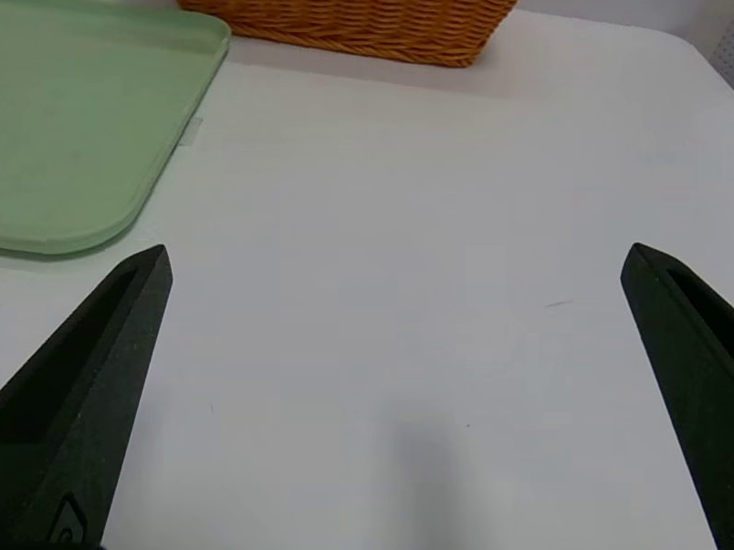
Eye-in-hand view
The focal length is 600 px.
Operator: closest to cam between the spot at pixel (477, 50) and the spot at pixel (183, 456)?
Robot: The spot at pixel (183, 456).
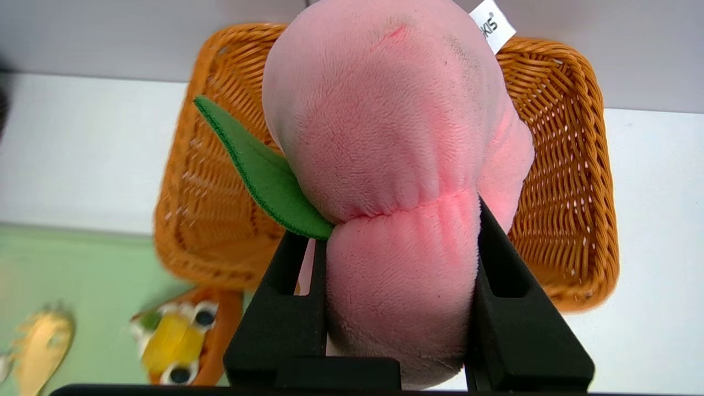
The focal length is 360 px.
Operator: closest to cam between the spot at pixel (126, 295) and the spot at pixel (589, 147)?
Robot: The spot at pixel (589, 147).
